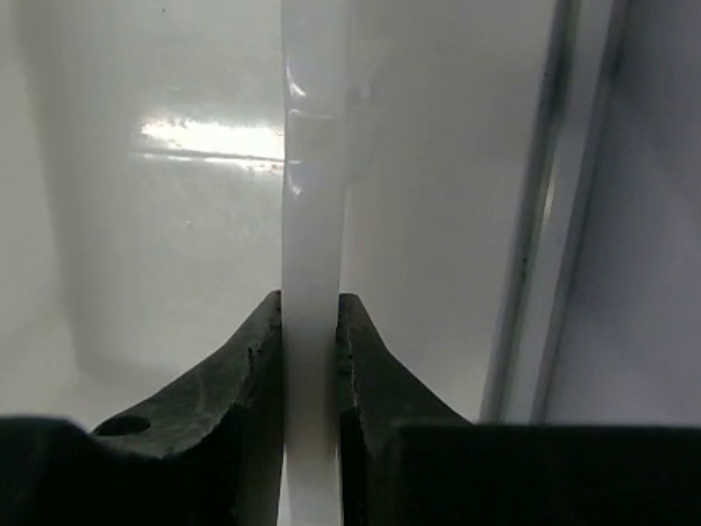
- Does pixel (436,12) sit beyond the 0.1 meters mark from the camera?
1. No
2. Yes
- 2. Yes
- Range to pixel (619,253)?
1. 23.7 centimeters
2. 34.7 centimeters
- 1. 23.7 centimeters
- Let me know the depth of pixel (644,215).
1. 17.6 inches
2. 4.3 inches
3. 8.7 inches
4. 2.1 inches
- 3. 8.7 inches
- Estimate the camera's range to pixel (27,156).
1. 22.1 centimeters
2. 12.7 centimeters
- 1. 22.1 centimeters
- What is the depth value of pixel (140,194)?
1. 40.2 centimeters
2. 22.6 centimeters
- 2. 22.6 centimeters
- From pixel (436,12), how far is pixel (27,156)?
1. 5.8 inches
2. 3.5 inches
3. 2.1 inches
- 1. 5.8 inches
